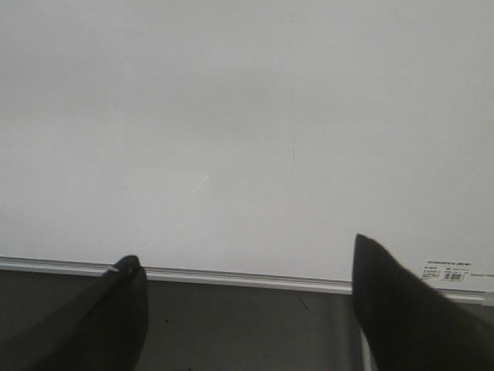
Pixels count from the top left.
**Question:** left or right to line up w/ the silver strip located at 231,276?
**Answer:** Left

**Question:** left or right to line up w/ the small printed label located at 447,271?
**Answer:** Right

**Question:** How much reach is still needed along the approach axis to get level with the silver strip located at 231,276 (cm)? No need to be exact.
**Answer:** 26 centimeters

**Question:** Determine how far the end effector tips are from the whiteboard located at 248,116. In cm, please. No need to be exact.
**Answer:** 23 centimeters

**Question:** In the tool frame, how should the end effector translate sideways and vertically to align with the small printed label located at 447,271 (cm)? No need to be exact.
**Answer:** Right 21 centimeters, then down 17 centimeters

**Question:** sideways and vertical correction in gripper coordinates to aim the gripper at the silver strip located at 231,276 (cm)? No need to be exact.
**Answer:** Left 2 centimeters, then down 18 centimeters

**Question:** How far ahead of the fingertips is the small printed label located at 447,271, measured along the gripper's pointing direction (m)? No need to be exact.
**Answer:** 0.25 meters

